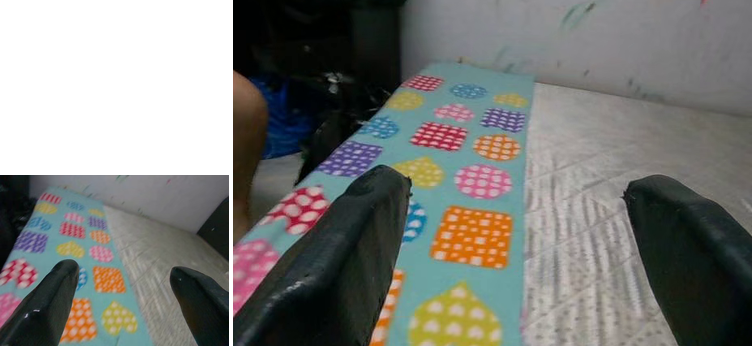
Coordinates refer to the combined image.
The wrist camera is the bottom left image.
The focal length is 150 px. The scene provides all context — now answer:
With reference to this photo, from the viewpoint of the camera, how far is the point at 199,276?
0.257ft

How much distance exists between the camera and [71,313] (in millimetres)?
436

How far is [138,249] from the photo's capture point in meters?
0.91

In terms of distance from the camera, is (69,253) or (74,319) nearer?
(74,319)

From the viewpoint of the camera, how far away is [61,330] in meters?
0.08

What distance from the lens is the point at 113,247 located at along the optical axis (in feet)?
2.66

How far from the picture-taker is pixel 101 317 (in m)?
0.46

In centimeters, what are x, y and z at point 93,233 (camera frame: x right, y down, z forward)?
(-13.4, -15.7, 84.5)

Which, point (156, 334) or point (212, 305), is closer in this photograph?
point (212, 305)

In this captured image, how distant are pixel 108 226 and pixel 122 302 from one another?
1.959 feet

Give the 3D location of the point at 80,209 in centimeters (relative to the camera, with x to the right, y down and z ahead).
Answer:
(-24.7, -34.9, 100.8)

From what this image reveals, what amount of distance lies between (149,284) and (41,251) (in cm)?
49.0

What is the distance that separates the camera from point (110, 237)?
888 millimetres

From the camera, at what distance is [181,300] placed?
0.09 m

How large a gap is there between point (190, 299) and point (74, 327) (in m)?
0.40

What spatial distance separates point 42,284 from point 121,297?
0.51 m

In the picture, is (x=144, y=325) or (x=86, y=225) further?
(x=86, y=225)
